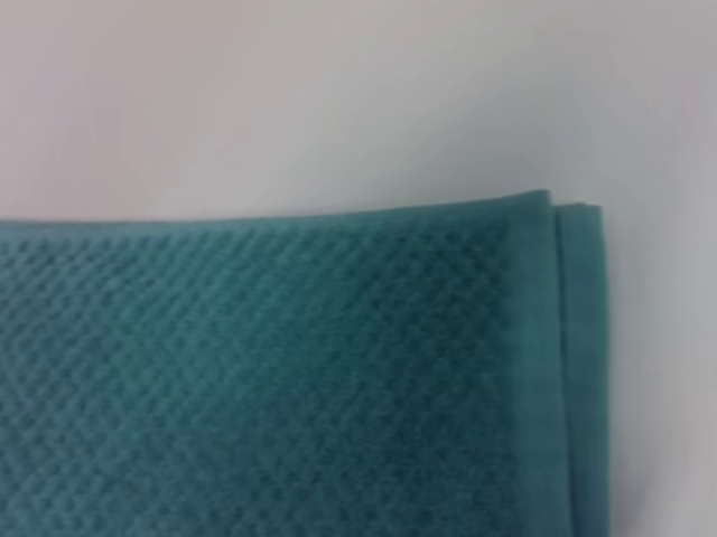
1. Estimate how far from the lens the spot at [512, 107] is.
It's roughly 225 millimetres from the lens.
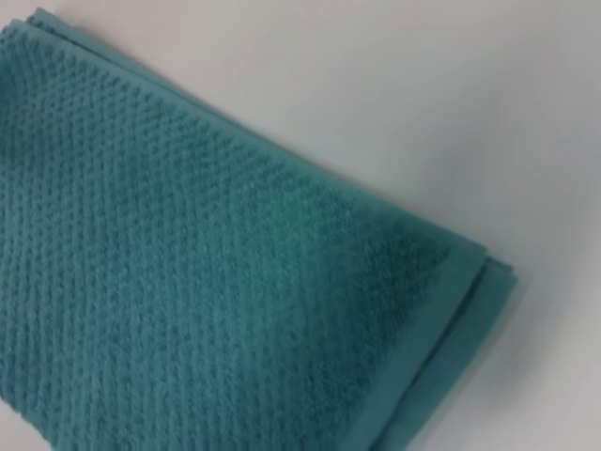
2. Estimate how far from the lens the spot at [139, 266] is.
It's roughly 269 millimetres from the lens.
